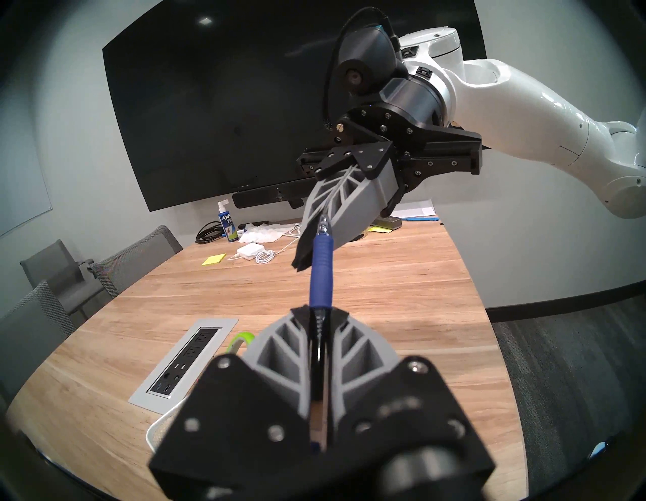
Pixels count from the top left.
Give the depth of the point at (117, 135) relative to the camera. Tell me briefly. About 48.5 inches.
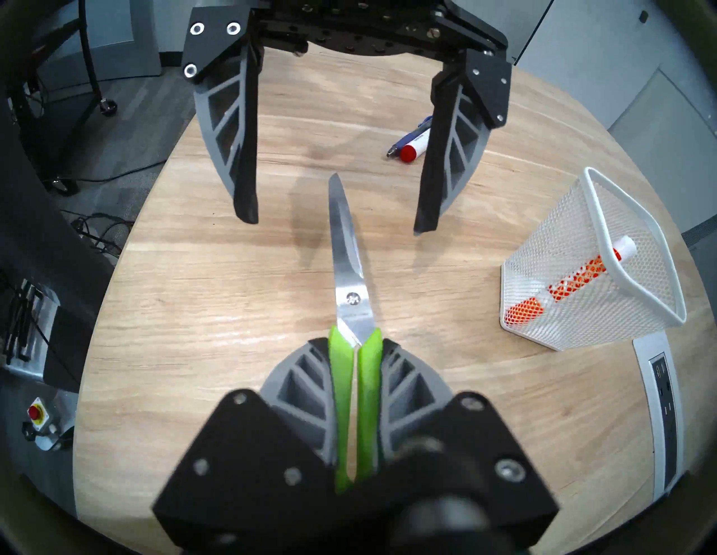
Give the depth of the point at (355, 83) relative to the camera. Tell me briefly. About 13.8 inches.
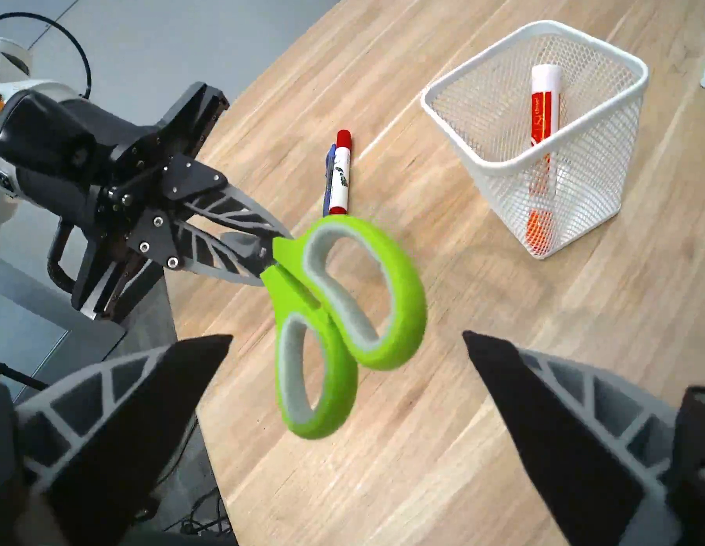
Give the depth of the point at (241, 44) relative to the camera. Tell me briefly. About 69.4 inches.
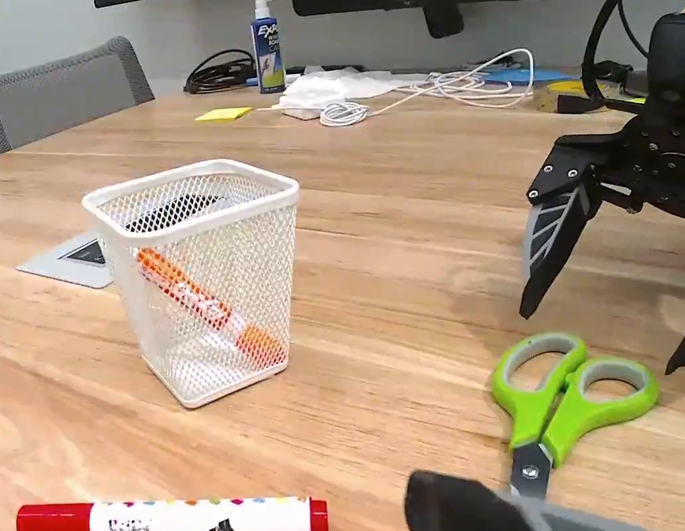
Give the depth of the point at (23, 526) relative to the camera. Tell me briefly. About 9.8 inches.
